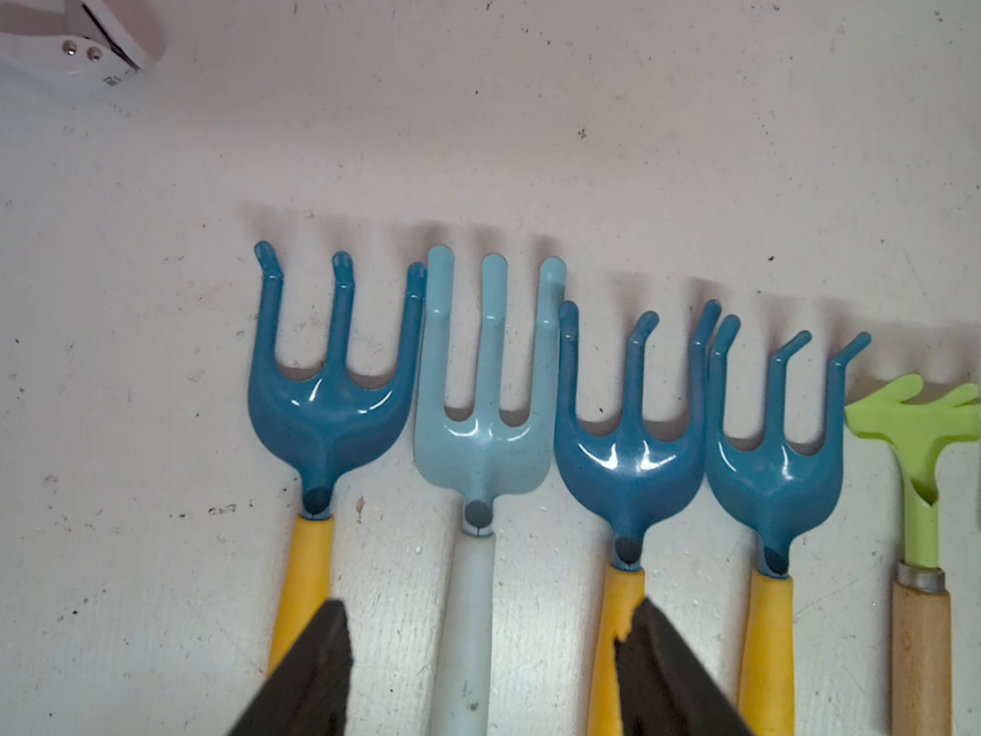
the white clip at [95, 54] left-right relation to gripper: left
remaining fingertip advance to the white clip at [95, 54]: 19.5 cm
